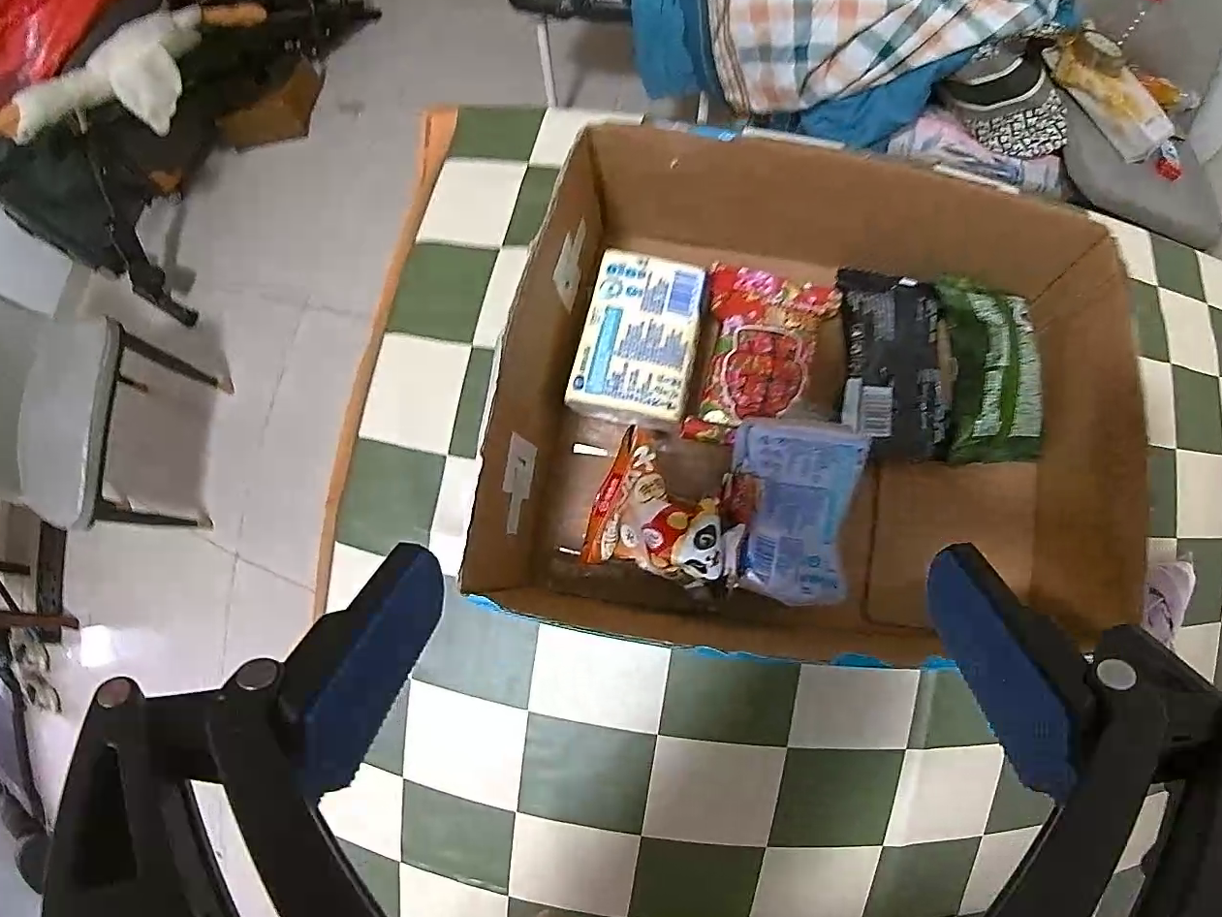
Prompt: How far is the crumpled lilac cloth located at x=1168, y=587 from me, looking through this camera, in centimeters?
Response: It's roughly 29.0 cm from the lens.

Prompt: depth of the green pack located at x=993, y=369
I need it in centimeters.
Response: Close to 31.8 cm.

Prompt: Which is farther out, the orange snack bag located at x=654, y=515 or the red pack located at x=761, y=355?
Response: I'd go with the red pack.

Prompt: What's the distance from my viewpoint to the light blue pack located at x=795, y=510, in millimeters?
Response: Approximately 282 mm.

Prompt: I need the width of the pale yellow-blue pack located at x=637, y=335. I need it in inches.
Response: Maybe 2.4 in.

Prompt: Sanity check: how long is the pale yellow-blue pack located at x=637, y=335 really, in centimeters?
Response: It comes to about 9.1 cm.

